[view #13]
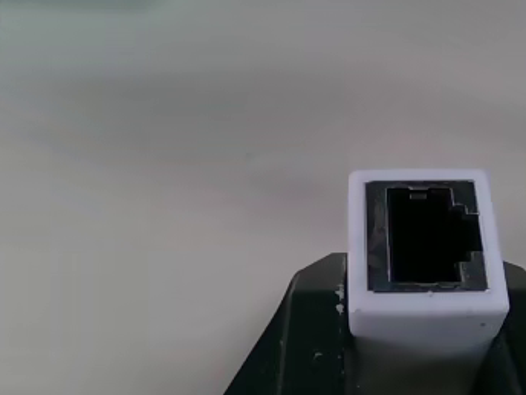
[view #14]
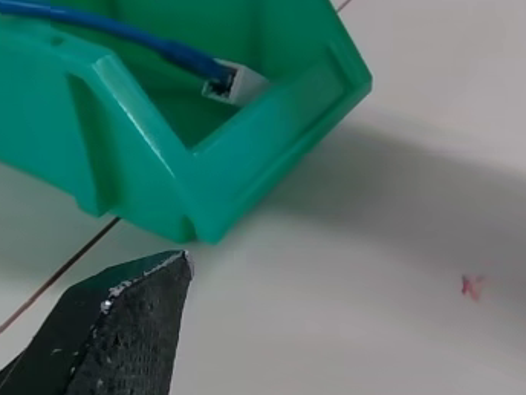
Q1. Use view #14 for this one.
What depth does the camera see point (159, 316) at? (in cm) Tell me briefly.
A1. That's 8.9 cm.

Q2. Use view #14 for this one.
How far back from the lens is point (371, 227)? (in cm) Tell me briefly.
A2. Depth: 23.2 cm.

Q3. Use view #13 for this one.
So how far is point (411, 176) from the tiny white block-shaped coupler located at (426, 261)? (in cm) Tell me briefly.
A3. Around 1.2 cm, point to point.

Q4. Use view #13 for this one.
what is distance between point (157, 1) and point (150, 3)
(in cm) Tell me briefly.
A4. Straight line: 0.2 cm.

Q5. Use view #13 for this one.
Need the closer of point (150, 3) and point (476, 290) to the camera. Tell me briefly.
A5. Point (476, 290), I think.

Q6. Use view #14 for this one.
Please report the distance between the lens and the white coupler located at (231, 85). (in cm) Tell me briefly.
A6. About 26.4 cm.

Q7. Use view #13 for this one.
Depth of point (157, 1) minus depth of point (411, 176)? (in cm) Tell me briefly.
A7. Around 9.0 cm deeper.

